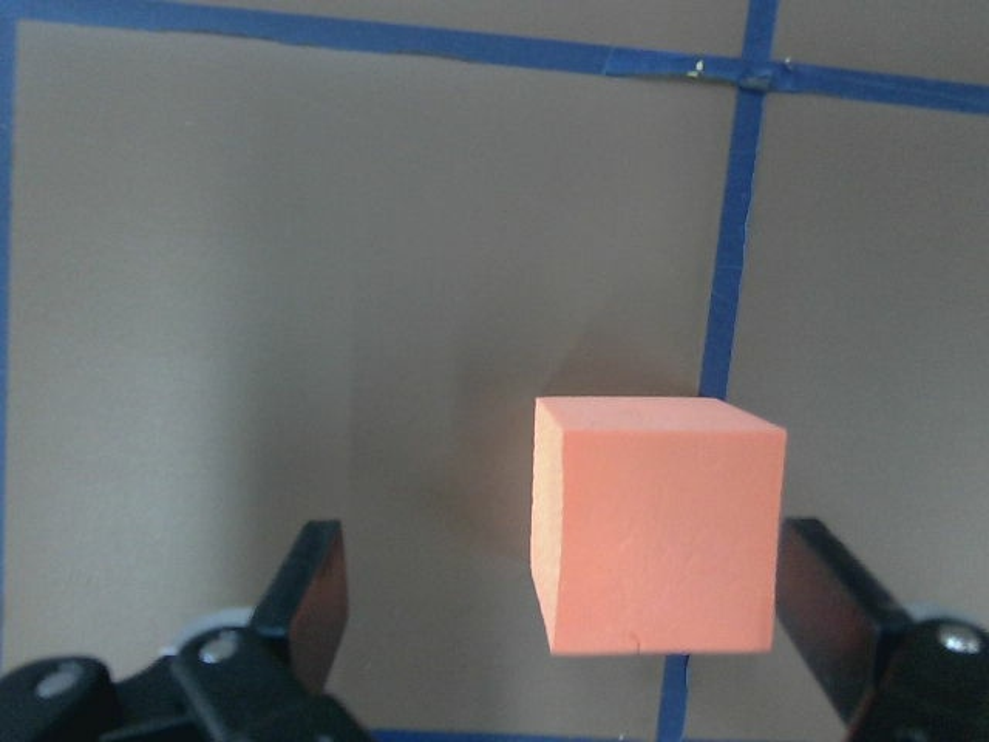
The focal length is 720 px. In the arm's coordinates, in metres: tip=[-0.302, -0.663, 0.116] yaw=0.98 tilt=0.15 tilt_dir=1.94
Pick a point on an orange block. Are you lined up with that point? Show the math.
Orange block: pixel (657, 490)
Going straight down, the gripper lands at: (529, 470)
Gap right in the picture ≈ 0.030 m
Gap up in the picture ≈ 0.003 m
Picture right, in the arm's axes = (cos(yaw), sin(yaw)) = (cos(0.98), sin(0.98)) = (0.557, 0.830)
Picture up, in the arm's axes = (-sin(yaw), cos(yaw)) = (-0.830, 0.557)
Move = gap right × picture right + gap up × picture up = 0.030 × (0.557, 0.830) + 0.003 × (-0.830, 0.557) = (0.014, 0.027) m
Target = tip + move = (-0.302, -0.663) + (0.014, 0.027) = (-0.288, -0.636) m
Distance to move = √(0.014² + 0.027²) = 0.030 m
Lined up (within 0.02 m)? 0.030 ≥ 0.02, so no
